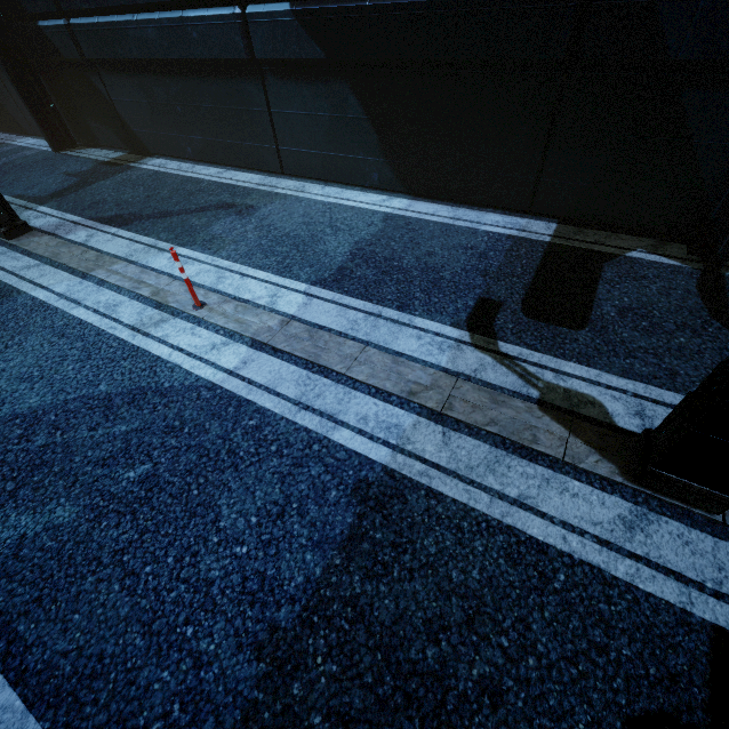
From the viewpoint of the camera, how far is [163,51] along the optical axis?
27.6 feet

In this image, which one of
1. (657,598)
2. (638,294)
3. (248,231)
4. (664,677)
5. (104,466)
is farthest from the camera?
(248,231)

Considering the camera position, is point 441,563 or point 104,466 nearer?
point 441,563

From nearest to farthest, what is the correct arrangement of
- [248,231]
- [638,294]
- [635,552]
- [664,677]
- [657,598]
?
[664,677]
[657,598]
[635,552]
[638,294]
[248,231]

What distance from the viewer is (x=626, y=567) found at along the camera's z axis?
9.50ft

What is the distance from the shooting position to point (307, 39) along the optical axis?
6.71m

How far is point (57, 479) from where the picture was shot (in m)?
3.77

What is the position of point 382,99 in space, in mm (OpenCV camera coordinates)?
(332, -5038, 6960)

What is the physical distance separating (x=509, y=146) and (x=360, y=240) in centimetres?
305

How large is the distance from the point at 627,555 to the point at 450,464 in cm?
154

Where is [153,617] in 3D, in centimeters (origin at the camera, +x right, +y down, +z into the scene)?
(-166, 199, 288)

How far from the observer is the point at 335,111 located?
755 cm

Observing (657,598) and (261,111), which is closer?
(657,598)

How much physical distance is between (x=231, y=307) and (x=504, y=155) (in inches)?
215

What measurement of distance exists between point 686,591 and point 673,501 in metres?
0.73

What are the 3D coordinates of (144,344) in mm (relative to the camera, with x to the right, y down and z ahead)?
(-3103, -283, 5150)

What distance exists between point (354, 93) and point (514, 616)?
27.9 ft

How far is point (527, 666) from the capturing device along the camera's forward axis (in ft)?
8.30

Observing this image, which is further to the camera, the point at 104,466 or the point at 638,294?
the point at 638,294

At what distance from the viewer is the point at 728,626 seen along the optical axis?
2604 millimetres

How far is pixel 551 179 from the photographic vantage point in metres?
6.44

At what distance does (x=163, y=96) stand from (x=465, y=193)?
840 cm

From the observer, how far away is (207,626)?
2812mm
